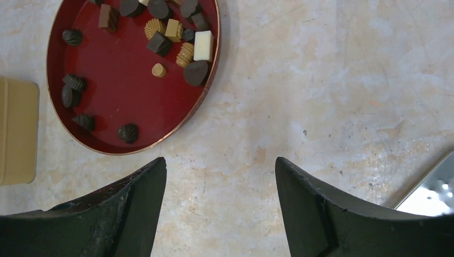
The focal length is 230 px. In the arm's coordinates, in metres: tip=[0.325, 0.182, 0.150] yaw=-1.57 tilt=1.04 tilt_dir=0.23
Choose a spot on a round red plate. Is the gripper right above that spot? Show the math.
Round red plate: at (128, 96)
Where the gripper would land: (263, 161)
Offset right in the image ≈ -0.197 m
Offset up in the image ≈ 0.094 m
Image right, in the arm's axes = (cos(yaw), sin(yaw)) = (cos(-1.57), sin(-1.57)) = (0.001, -1.000)
Image up, in the arm's axes = (-sin(yaw), cos(yaw)) = (1.000, 0.001)
Move = offset right × image right + offset up × image up = -0.197 × (0.001, -1.000) + 0.094 × (1.000, 0.001) = (0.094, 0.197) m
Goal = tip + move = (0.325, 0.182) + (0.094, 0.197) = (0.419, 0.379) m
Distance to move = √(0.094² + 0.197²) = 0.218 m
Lined up (within 0.02 m)? 0.218 ≥ 0.02, so no
